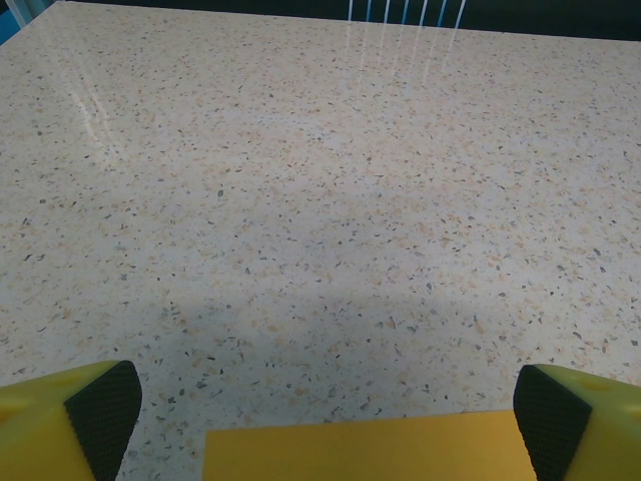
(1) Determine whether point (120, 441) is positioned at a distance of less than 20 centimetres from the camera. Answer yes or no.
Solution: Yes
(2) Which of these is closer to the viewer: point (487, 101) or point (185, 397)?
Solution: I'd say point (185, 397).
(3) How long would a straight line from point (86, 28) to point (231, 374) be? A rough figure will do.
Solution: Estimated: 36 centimetres.
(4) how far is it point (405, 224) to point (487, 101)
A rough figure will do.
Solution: Looks like 15 centimetres.
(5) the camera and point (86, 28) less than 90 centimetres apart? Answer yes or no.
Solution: Yes
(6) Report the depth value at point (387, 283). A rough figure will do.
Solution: Maybe 19 centimetres.
